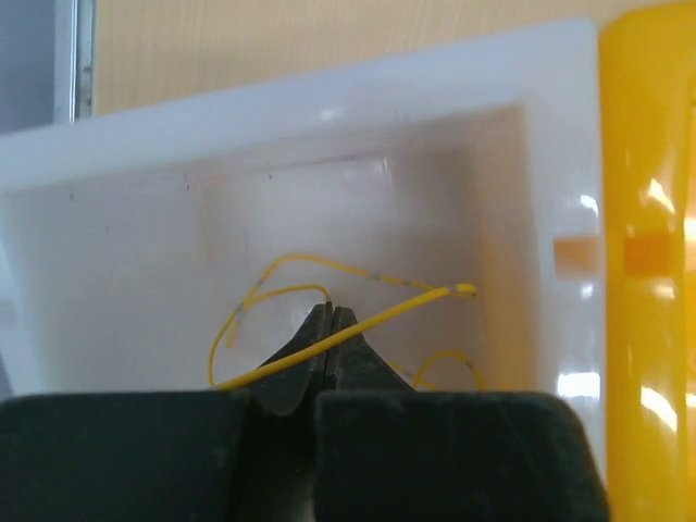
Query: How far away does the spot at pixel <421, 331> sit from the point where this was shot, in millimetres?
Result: ~151 millimetres
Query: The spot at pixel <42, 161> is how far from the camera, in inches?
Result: ~3.1 inches
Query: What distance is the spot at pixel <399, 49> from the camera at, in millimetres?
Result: ~134 millimetres
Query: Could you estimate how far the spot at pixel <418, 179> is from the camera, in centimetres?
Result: ~14.0 centimetres
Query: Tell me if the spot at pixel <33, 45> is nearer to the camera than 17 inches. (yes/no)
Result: yes
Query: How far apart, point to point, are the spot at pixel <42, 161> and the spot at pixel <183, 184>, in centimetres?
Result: ~6.8 centimetres
